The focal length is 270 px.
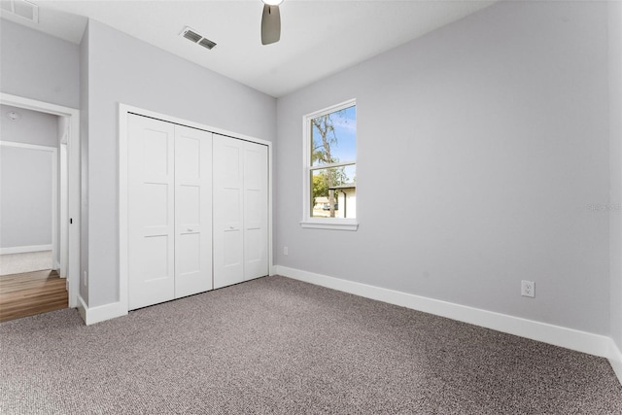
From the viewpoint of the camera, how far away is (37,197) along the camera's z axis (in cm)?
610

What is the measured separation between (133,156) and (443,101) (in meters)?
3.08

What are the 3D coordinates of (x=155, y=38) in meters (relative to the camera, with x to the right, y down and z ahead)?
(-1.57, -1.71, 2.72)

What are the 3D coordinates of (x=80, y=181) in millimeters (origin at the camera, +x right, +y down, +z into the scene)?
(-2362, -269, 2742)

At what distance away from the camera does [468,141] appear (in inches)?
94.6

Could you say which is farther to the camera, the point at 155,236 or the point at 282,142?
the point at 282,142

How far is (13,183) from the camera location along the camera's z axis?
19.1 ft

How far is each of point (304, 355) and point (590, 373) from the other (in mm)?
1757

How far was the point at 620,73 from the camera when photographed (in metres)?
1.60

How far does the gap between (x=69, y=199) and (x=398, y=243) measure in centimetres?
354

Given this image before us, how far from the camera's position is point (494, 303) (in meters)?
2.27

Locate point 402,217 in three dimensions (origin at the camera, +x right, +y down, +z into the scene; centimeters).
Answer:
(96, 10, 281)

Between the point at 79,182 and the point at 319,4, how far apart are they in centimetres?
291

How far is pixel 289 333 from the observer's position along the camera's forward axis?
85.7 inches

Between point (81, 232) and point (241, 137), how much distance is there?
6.78ft

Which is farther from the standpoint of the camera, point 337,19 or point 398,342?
point 337,19

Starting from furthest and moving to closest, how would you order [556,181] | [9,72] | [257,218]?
[257,218], [9,72], [556,181]

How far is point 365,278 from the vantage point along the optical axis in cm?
312

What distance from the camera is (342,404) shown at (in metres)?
1.37

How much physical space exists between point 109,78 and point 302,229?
8.83 ft

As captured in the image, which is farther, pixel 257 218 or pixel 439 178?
pixel 257 218

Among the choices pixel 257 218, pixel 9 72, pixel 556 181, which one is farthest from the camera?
pixel 257 218

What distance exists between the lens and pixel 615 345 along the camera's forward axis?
5.59 feet
